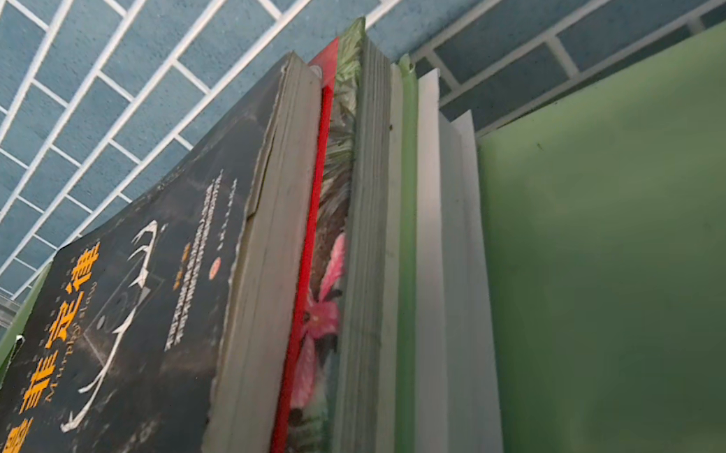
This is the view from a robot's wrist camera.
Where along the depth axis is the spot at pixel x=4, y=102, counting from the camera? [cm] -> 40.3 cm
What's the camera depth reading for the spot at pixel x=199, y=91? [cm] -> 38.4 cm
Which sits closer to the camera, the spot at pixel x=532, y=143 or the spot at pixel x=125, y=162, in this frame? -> the spot at pixel x=532, y=143
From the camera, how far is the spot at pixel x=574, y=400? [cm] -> 13.5 cm
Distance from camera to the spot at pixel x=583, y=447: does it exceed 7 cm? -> yes
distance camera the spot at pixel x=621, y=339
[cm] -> 13.7 cm
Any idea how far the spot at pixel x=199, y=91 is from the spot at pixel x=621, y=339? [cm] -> 34.9 cm
